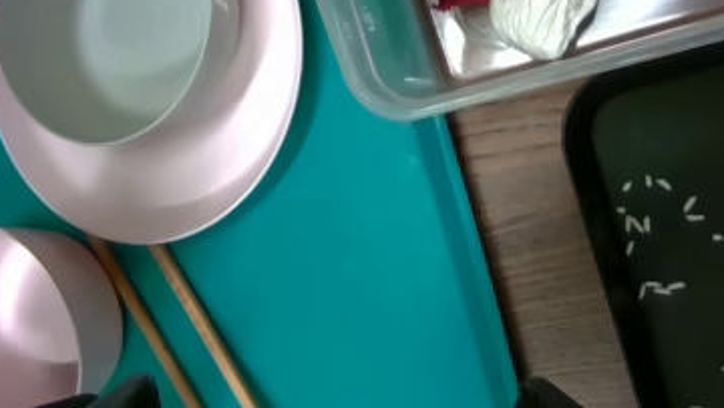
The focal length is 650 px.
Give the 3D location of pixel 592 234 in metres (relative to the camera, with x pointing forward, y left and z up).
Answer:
(0.269, -0.093, -0.012)

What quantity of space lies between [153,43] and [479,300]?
19.8cm

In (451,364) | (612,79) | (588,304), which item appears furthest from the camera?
(451,364)

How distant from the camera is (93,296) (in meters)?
0.325

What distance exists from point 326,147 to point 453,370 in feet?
0.379

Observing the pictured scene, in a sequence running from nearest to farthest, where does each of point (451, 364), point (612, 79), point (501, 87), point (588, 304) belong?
point (501, 87)
point (612, 79)
point (588, 304)
point (451, 364)

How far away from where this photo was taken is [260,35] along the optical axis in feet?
0.973

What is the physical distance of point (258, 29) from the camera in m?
0.296

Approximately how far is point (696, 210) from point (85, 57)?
0.953 ft

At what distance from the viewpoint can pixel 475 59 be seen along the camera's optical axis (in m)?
0.272

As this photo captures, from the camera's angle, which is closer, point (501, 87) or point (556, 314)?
point (501, 87)

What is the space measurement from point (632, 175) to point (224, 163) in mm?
181

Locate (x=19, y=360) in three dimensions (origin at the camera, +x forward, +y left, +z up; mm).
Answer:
(370, 197, -90)

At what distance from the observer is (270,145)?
29.8cm

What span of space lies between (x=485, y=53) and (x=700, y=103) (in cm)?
8.3

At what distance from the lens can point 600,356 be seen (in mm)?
279

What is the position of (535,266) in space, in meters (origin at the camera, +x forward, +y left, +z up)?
(0.282, -0.073, -0.026)

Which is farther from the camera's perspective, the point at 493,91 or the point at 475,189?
the point at 475,189

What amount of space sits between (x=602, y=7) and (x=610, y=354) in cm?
14.2

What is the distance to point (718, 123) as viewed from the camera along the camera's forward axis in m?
0.250

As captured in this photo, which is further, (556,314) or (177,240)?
(177,240)

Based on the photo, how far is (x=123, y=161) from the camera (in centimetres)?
33.3

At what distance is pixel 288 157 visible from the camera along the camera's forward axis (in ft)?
1.013
